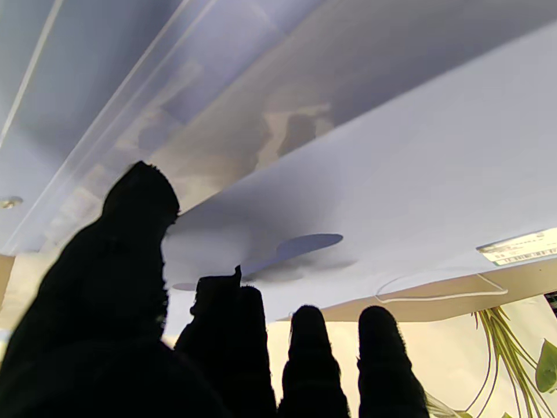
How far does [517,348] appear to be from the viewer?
0.559m

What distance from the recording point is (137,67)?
9.2cm

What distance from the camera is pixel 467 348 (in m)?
0.548

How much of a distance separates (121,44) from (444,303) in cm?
48.8

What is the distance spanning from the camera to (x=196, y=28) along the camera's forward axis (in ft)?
0.276

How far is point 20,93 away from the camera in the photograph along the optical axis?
0.307 feet

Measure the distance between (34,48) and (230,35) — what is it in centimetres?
5.5

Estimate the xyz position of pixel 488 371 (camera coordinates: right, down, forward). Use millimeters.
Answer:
(333, 260, 530)

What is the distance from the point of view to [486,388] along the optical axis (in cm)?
51.5

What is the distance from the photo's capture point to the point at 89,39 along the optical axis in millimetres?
82

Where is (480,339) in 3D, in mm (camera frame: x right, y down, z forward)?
(337, 220, 559)

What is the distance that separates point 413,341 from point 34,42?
0.605 metres

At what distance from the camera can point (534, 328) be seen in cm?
58.3

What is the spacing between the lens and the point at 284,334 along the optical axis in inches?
19.18

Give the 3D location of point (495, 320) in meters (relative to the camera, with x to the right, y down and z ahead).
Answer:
(0.374, 0.194, 0.580)
